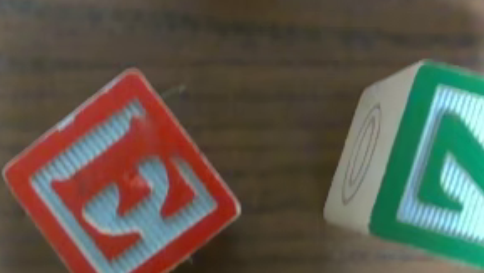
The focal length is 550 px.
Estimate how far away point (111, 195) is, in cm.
8.8
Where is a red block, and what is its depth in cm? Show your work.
Location: (121, 188)
Edges: (64, 118), (176, 265)
Size in the image = sqrt((176 - 64)^2 + (265 - 118)^2) = 185 px
True size ≈ 3.0 cm
Distance = focal length * true size / size in the image = 550 * 3.0 / 185 = 8.9 cm
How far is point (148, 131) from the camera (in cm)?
8.7
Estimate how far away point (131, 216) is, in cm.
8.8
